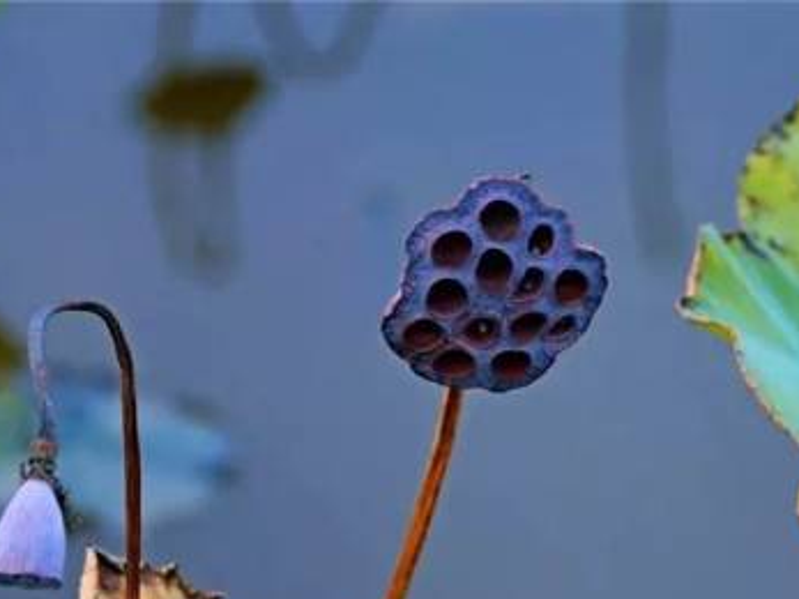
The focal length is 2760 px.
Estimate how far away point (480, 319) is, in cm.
128.3
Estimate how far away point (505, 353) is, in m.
1.29
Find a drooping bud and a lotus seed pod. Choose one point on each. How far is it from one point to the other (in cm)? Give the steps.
Drooping bud: at (28, 535), depth ≈ 120.6 cm
Lotus seed pod: at (493, 289), depth ≈ 127.7 cm
Difference across the image ≈ 22.9 cm
Depth difference = 127.7 - 120.6 = 7.1 cm
Straight-line distance = √(difference across the image² + depth difference²) = √(22.9² + 7.1²) = 24.0 cm
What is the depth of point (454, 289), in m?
1.27
